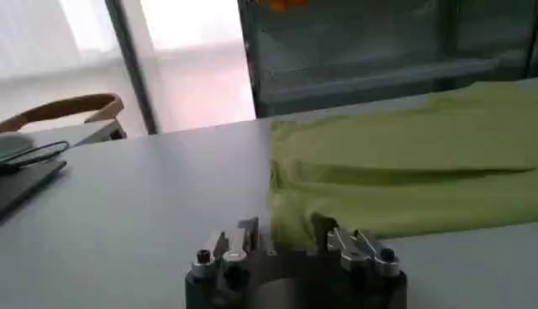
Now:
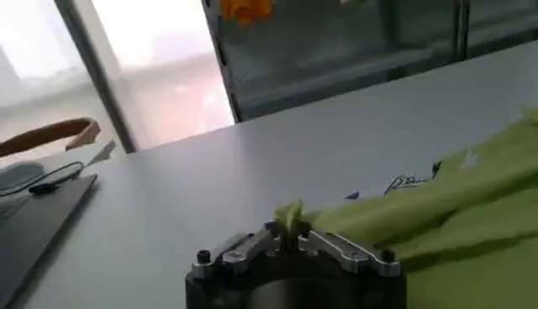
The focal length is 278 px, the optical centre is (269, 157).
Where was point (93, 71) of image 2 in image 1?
[126, 49]
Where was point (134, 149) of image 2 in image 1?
[156, 131]
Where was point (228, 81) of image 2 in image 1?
[252, 72]
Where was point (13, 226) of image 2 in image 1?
out of view
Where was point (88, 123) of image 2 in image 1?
[113, 99]
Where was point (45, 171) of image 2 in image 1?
[34, 146]
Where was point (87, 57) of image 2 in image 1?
[120, 32]
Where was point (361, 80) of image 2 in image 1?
[404, 87]
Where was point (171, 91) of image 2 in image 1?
[199, 76]
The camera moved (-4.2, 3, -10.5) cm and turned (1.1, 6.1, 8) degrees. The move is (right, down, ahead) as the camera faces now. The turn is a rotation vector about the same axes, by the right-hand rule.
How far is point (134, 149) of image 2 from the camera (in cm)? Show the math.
Same point in image 1: (156, 131)
Lens distortion: small
Corrected for the turn = (156, 131) rotated by (-1.1, -6.1, -8) degrees = (118, 154)
Disparity in x = 118 - 134 = -16 px
Pixels from centre = 118 - 269 = -151 px
Depth = (focal length * move right - pixels from centre * move ahead) / disparity = (278 * (-4.2) - (-151) * (-10.5)) / (-16) = (-1167.6 - 1585.5) / (-16) = -2753.1 / (-16) = 172.1 cm
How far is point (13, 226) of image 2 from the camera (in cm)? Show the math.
Same point in image 1: out of view, so can't triangulate
Estimated depth ≈ 37.5 cm
